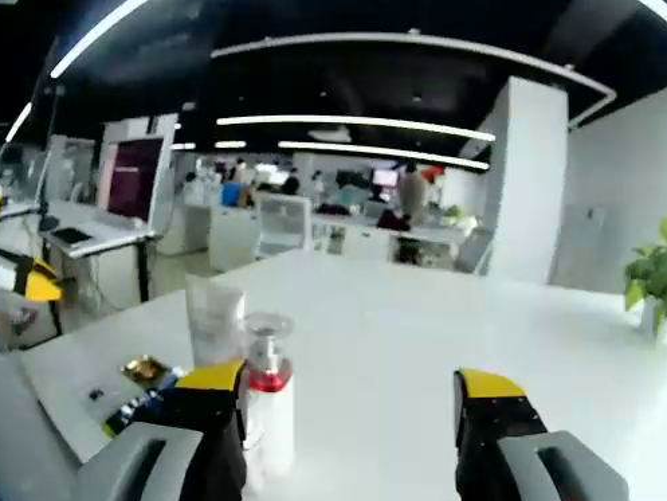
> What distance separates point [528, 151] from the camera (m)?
2.31 meters
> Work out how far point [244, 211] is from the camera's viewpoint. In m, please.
2.82 meters
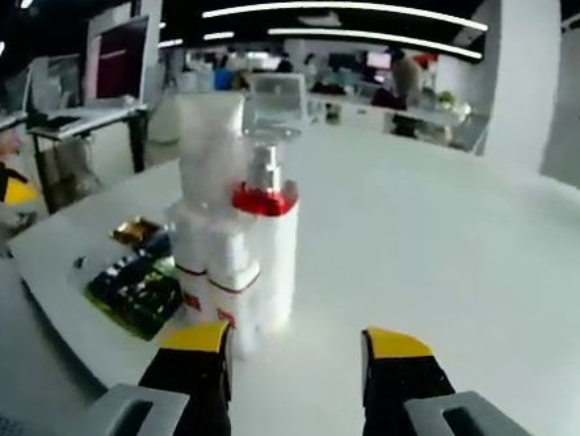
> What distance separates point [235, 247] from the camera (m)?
0.16 meters
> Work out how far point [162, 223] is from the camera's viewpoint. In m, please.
0.38 meters
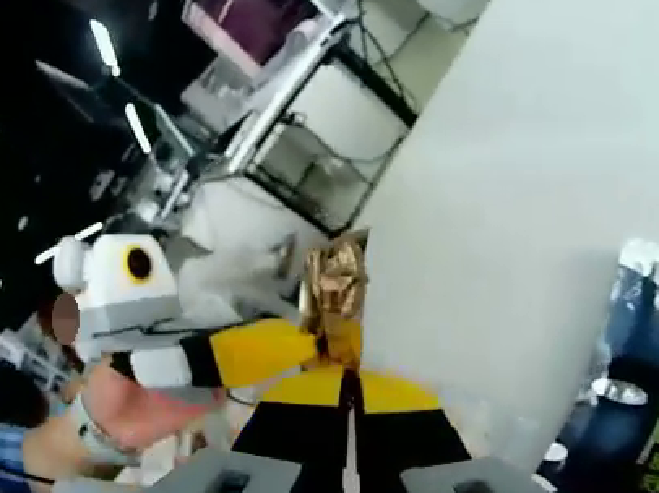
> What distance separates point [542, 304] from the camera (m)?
0.15 meters
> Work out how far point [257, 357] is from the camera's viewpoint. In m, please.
0.14 meters
